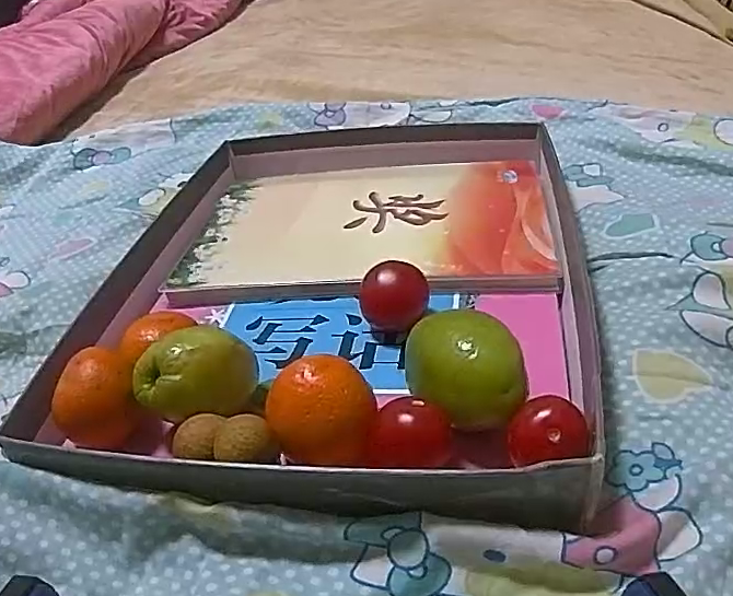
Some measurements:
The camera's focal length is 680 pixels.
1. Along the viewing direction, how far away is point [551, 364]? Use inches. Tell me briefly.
Measured from the camera, point [551, 364] is 10.8in away.
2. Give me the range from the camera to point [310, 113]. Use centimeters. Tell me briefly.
Point [310, 113] sits 55.2cm from the camera.
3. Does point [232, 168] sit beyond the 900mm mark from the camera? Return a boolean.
false
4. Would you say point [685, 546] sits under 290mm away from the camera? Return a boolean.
true
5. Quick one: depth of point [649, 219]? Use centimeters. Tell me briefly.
From the viewpoint of this photo, point [649, 219] is 35.6cm away.
